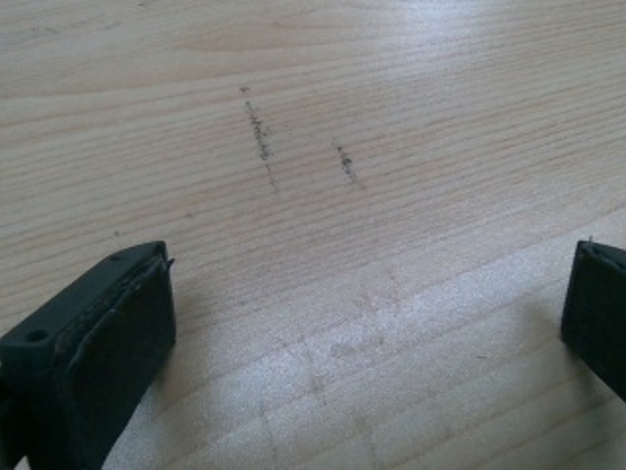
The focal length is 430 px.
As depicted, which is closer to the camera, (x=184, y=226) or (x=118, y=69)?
(x=184, y=226)

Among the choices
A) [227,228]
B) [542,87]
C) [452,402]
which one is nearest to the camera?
[452,402]

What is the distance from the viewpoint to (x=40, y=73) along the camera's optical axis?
0.454 ft

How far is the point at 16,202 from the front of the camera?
11.7cm

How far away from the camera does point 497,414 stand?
3.54 inches

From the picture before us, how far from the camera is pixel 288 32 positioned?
145 mm

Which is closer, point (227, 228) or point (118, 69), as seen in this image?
point (227, 228)

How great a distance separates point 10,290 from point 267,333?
0.065m

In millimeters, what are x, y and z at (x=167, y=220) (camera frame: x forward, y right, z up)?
(113, -38, 4)

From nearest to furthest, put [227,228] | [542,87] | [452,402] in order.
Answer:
[452,402]
[227,228]
[542,87]

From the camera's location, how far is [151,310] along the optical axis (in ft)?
0.255

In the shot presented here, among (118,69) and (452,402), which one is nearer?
(452,402)

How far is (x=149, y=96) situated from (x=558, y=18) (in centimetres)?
14.1

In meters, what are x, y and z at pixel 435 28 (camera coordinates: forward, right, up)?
(0.144, 0.042, 0.071)

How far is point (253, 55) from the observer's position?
140 millimetres

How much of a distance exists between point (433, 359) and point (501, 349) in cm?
1.6

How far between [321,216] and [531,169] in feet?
0.199

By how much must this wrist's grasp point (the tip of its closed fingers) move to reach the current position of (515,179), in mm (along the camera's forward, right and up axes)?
(3, 44, 23)

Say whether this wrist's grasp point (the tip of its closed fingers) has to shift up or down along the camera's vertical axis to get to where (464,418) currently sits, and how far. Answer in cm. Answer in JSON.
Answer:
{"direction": "down", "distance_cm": 3.2}

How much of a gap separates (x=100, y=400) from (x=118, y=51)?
121 mm

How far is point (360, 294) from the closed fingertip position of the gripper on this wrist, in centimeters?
1.3

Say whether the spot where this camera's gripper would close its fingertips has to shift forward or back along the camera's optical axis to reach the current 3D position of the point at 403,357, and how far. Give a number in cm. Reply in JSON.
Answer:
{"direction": "back", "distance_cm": 1.8}

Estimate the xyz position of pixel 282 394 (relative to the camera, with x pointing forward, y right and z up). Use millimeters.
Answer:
(93, -7, -35)

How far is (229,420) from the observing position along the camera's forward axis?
91 mm

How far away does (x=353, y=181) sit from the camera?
0.385 ft

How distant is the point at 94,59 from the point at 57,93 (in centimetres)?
1.7

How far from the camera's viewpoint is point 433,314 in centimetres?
10.0
